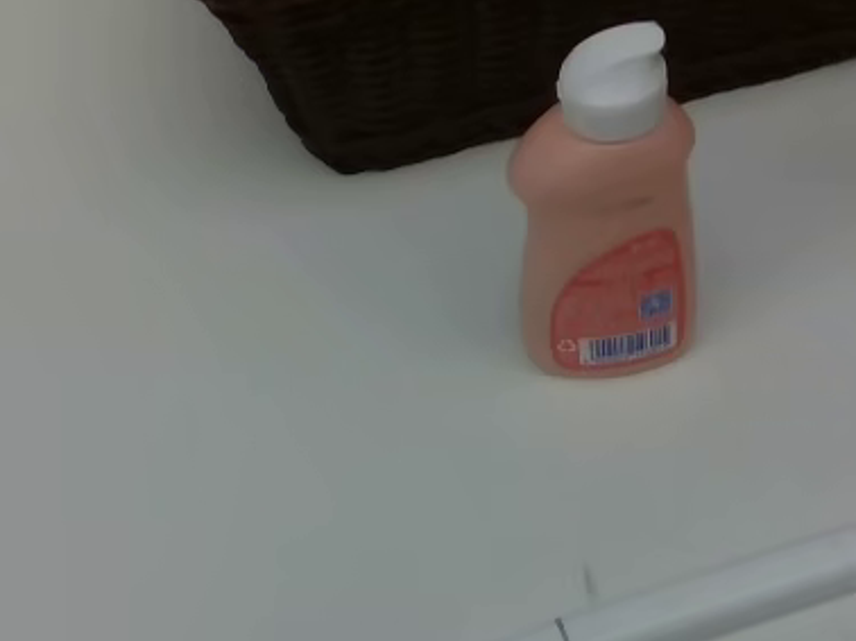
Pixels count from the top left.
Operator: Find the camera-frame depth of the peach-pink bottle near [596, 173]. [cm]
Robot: 37.7 cm
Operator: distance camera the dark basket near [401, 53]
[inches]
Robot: 18.2 in
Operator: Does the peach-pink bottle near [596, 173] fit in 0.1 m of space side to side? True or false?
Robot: True
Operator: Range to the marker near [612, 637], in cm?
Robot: 38.0 cm
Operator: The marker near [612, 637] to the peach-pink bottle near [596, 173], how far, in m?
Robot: 0.127 m
